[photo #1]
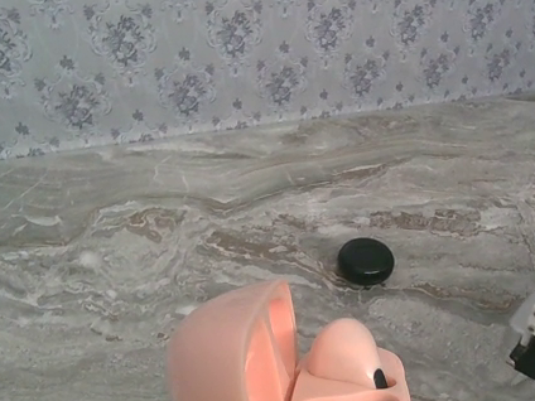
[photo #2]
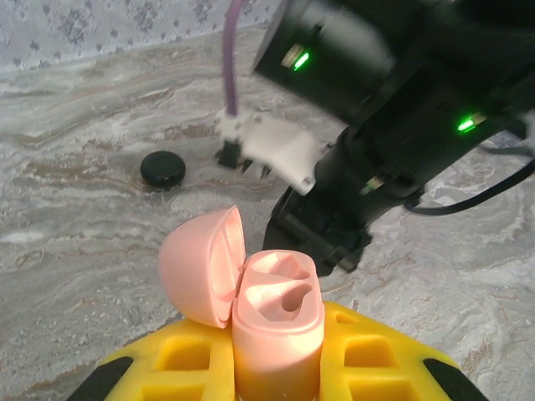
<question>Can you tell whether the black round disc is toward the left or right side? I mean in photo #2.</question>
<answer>left</answer>
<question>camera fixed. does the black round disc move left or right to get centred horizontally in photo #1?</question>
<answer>left</answer>
